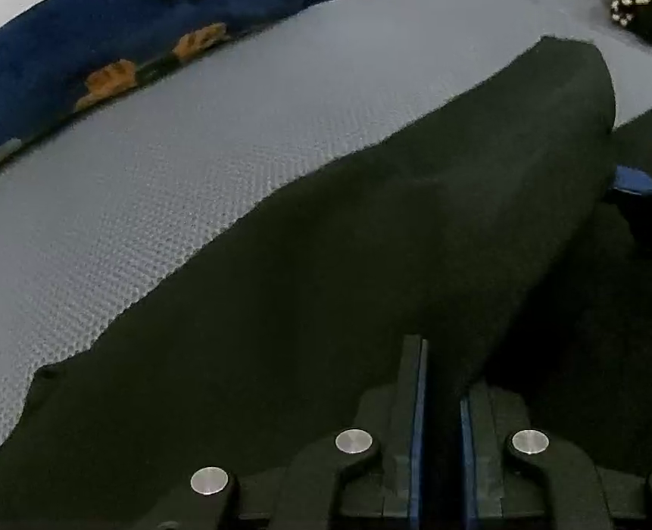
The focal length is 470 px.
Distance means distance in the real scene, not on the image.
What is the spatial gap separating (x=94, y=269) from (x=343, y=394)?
18.9 centimetres

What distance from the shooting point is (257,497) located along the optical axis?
72 millimetres

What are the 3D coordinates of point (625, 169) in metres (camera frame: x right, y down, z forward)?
(0.142, -0.045, 0.187)

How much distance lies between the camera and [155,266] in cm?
26.4

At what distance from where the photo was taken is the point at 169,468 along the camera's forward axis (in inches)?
6.69

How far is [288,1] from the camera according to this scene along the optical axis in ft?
1.520

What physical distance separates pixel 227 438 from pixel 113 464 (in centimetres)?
5.8

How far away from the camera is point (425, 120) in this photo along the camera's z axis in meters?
0.264

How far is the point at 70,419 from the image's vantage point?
0.188m

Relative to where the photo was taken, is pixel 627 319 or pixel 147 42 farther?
pixel 147 42

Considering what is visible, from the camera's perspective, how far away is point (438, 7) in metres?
0.469

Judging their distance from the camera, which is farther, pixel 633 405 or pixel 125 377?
pixel 125 377

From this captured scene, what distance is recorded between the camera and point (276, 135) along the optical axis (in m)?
0.330

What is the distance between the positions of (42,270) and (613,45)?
55.9 centimetres

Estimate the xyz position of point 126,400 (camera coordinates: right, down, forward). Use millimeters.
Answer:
(-92, 60, 192)

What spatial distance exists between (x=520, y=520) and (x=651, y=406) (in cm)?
14.5

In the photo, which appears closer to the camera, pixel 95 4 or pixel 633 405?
pixel 633 405

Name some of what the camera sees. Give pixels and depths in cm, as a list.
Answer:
- black pants (360, 201): 22.5 cm
- grey bed (133, 140): 36.2 cm
